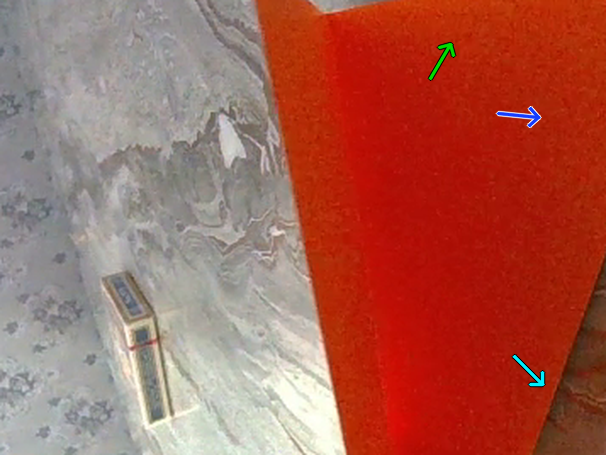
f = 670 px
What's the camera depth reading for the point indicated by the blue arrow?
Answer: 9.6 centimeters
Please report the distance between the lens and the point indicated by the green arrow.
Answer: 10.4 centimeters
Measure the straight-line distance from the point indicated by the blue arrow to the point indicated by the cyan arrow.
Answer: 4.7 centimeters
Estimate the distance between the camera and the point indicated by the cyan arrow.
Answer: 11.2 centimeters
